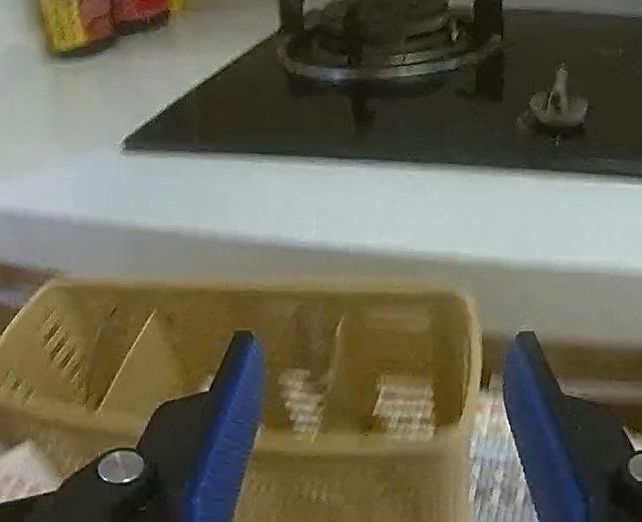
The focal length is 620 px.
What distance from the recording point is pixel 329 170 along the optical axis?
379mm

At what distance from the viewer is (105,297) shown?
0.257 meters

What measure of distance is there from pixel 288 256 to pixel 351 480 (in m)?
0.159

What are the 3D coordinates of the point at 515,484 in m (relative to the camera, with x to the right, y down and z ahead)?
(0.099, 0.120, 0.298)

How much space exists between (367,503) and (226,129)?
321 mm

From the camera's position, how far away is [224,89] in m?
0.523

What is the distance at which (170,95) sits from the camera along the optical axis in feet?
1.786

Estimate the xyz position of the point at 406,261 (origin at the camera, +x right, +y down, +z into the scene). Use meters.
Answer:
(0.042, 0.001, 0.302)

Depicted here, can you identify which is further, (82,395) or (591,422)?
(82,395)

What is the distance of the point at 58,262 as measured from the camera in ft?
1.330

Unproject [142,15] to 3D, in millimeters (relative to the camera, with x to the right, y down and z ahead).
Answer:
(-253, -330, 772)

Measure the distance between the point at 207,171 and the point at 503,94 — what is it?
228 mm

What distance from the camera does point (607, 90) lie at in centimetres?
42.7

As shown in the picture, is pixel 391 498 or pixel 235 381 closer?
pixel 235 381

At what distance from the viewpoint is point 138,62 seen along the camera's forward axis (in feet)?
2.188

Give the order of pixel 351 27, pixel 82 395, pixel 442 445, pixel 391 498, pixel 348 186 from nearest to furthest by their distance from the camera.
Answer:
pixel 442 445
pixel 391 498
pixel 82 395
pixel 348 186
pixel 351 27

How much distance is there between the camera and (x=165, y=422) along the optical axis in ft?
0.306

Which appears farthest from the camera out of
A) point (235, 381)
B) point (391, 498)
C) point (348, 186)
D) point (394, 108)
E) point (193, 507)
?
point (394, 108)

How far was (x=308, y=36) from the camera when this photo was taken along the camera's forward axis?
1.920 feet

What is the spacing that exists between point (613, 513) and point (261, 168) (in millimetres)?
346

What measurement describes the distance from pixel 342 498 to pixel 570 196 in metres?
0.216

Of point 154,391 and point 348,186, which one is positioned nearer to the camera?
point 154,391

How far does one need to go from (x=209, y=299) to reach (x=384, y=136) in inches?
8.09
